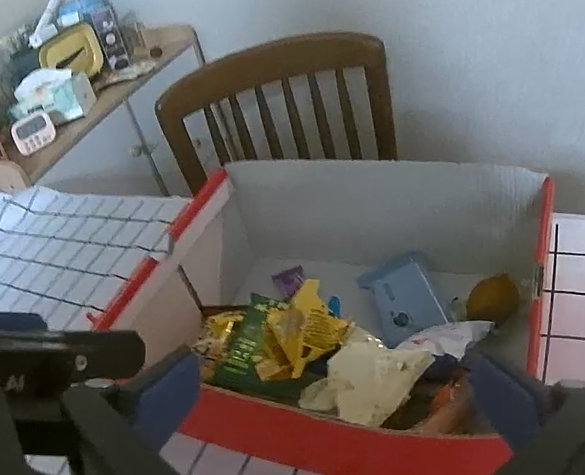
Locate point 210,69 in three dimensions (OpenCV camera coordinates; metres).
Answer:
(-0.156, -0.312, 0.945)

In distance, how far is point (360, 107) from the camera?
40.97 inches

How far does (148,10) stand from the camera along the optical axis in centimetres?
119.8

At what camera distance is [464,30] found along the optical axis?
0.980m

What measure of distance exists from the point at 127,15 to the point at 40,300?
3.027ft

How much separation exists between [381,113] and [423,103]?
172mm

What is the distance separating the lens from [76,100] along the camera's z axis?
919 millimetres

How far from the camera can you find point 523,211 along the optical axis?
367mm

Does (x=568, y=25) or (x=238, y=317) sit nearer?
(x=238, y=317)

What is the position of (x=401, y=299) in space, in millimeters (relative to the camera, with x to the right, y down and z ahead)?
(84, 48, 404)

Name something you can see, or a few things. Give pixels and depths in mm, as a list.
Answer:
- cream wrapper (363, 379): 294 mm

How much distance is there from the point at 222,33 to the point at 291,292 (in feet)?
2.977

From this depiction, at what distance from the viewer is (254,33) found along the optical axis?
3.770ft

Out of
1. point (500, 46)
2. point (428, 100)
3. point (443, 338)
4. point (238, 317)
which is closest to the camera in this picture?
point (443, 338)

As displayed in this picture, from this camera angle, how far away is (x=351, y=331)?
0.338m

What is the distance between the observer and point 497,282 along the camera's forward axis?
0.377m

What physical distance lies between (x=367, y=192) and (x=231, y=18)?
0.888 m

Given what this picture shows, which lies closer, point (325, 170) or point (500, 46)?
point (325, 170)
